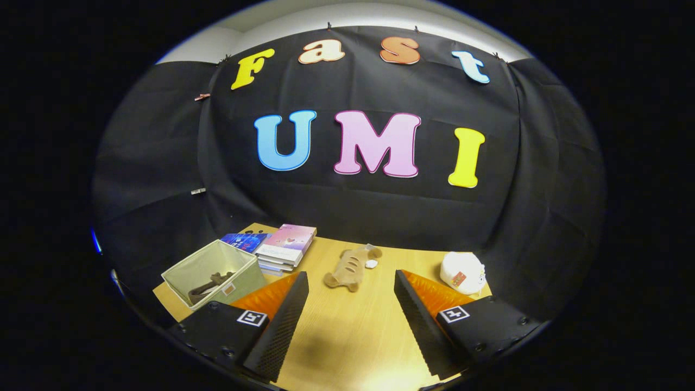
(1) Is the camera more than 20 centimetres away from the plush toy at pixel (350, 266)? Answer yes or no.
Solution: Yes
(2) Find the real distance, not the image one, between the plush toy at pixel (350, 266) and pixel (455, 228).
Solution: 55 centimetres
(3) Judge whether pixel (301, 232) lies more than 100 centimetres away from the camera. Answer yes or no.
Solution: No
